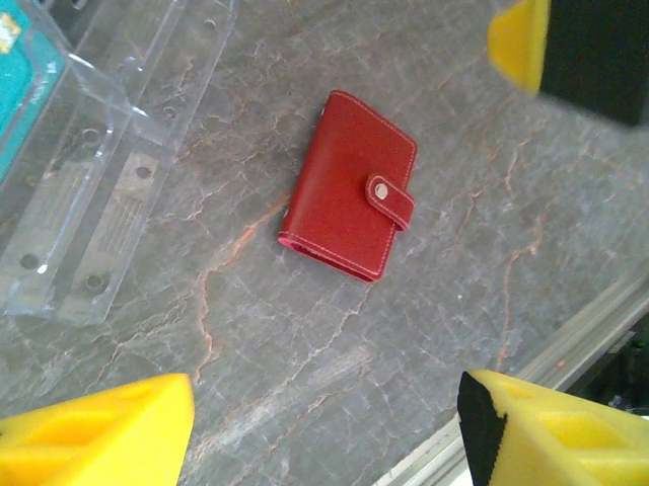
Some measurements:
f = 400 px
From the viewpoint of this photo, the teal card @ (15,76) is 0.138 m away.
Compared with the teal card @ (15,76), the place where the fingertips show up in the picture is lower.
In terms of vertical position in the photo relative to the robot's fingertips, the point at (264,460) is further down.
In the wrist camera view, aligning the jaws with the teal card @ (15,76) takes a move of 0.109 m left and 0.065 m up.
